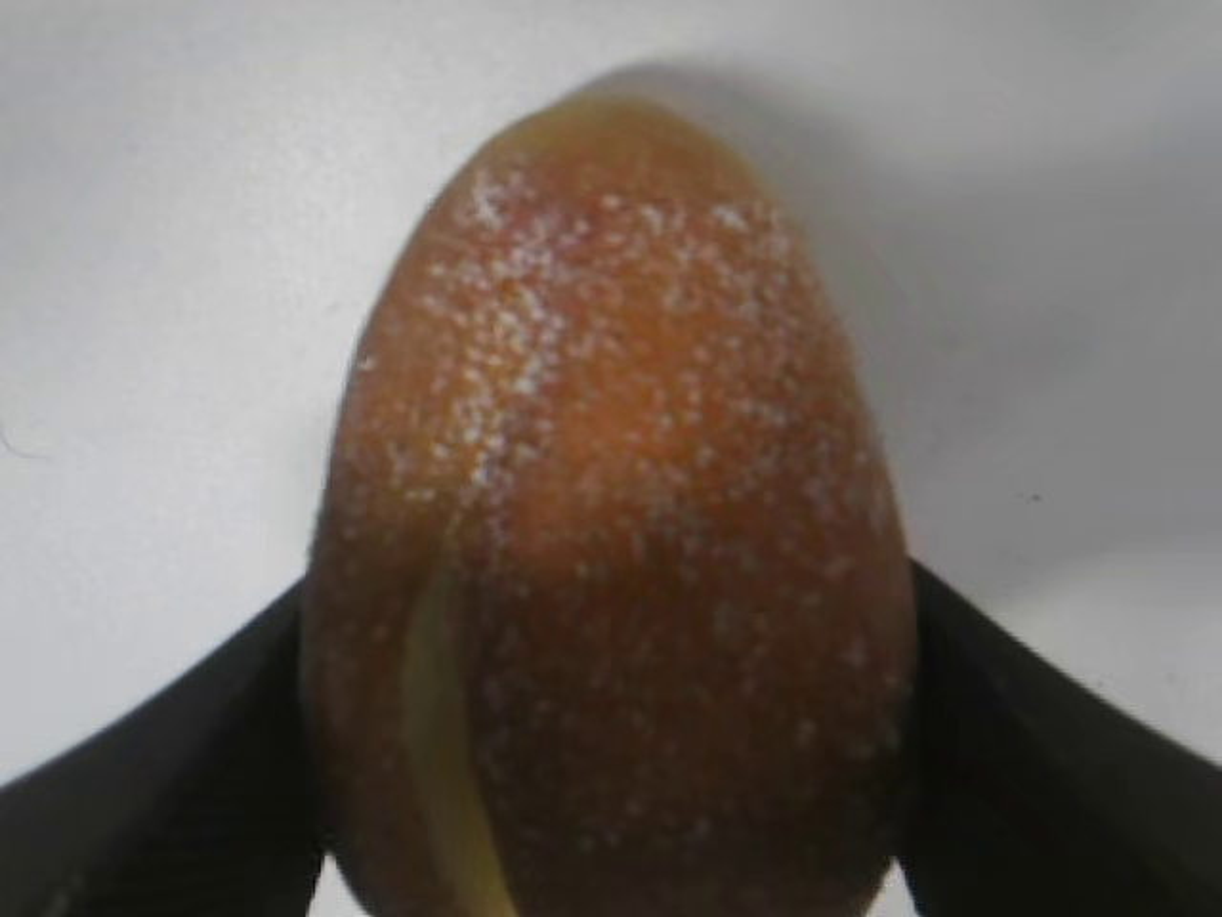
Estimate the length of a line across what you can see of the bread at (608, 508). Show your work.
Physical size ≈ 5.6 cm
Endpoints: (321, 508), (896, 508)
Size in pixels = 896 − 321 = 575 px
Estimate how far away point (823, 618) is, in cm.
8.2
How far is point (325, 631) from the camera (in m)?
0.089
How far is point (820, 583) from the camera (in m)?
0.082
